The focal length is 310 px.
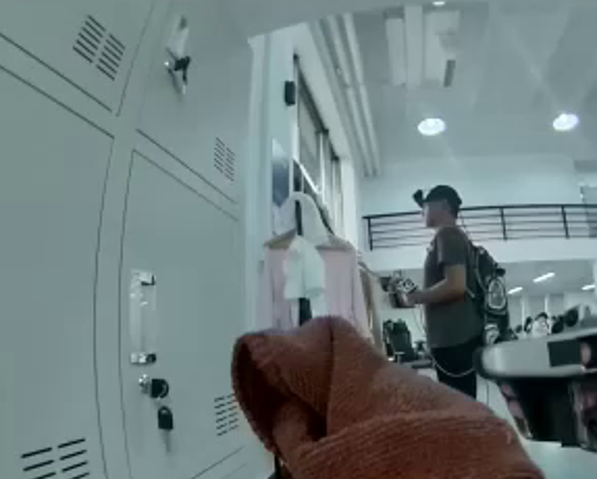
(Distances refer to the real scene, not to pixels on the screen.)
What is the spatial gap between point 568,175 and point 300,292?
6.718 m

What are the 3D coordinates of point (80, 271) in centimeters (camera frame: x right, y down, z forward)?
(-20.7, 2.0, 27.4)

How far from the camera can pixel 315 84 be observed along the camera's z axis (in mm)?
4431

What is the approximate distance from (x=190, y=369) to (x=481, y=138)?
649.9 cm

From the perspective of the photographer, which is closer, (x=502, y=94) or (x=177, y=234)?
(x=177, y=234)

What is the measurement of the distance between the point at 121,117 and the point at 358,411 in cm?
40.4

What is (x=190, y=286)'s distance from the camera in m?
0.424

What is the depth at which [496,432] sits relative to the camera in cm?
6.1

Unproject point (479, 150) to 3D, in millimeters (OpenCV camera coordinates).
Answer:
(3427, -1886, 5717)

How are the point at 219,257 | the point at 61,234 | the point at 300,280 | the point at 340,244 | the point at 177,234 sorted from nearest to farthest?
the point at 61,234, the point at 177,234, the point at 219,257, the point at 300,280, the point at 340,244

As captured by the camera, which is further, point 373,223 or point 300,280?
point 373,223

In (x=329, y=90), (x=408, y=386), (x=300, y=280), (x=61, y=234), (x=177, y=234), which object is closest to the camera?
(x=408, y=386)

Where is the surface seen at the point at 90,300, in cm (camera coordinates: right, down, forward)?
(-20.1, 4.9, 27.7)

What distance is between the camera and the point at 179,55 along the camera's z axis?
455mm

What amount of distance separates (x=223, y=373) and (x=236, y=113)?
0.486 m

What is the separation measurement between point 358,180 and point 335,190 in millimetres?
934

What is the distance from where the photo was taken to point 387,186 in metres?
6.266

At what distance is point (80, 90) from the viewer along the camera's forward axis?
302 mm

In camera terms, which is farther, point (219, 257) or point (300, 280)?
point (300, 280)

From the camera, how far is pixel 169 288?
1.266 feet

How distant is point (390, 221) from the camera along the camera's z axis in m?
6.119

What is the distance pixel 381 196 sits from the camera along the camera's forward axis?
6.265m

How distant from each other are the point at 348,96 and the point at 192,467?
17.305ft
